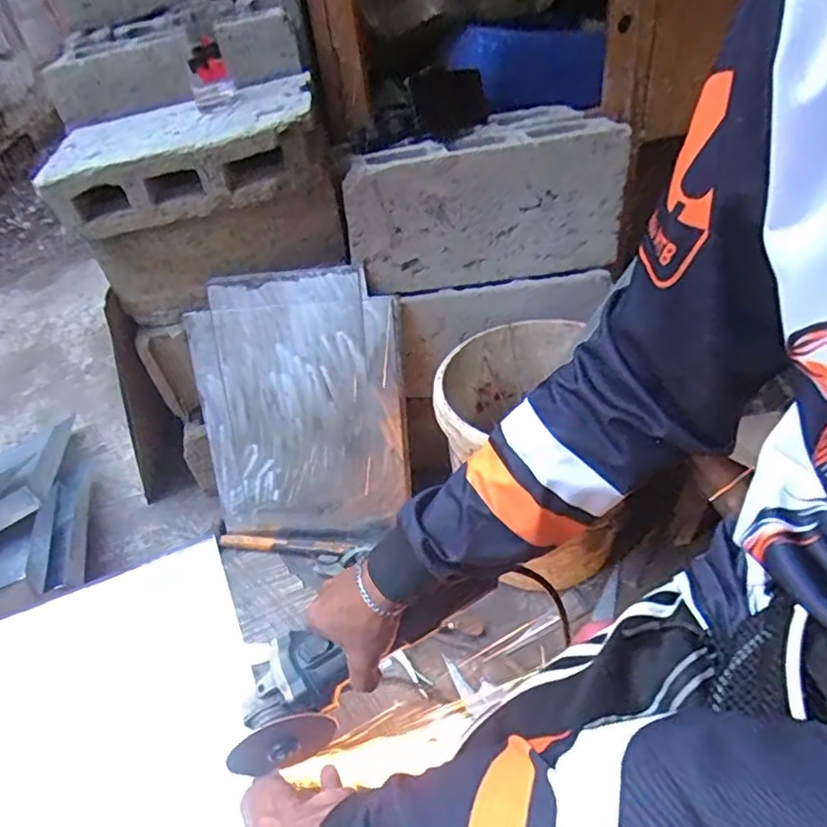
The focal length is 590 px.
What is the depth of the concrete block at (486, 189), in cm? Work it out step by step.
Opposite edges: (345, 220), (626, 181)
Physical size ≈ 43.9 cm
Size in pixels = sqrt((626 - 345)^2 + (220 - 181)^2) = 284 px
Depth = focal length * physical size / size in pixels = 590 * 43.9 / 284 = 91.2 cm
